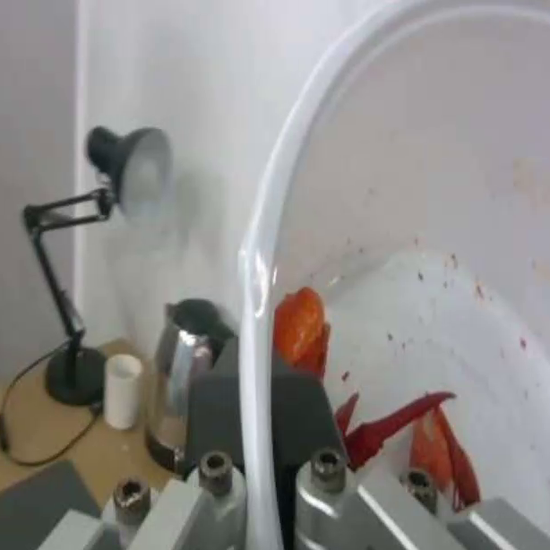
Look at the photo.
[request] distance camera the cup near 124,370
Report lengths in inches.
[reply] 34.0 inches, roughly.
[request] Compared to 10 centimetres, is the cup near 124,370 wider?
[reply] no
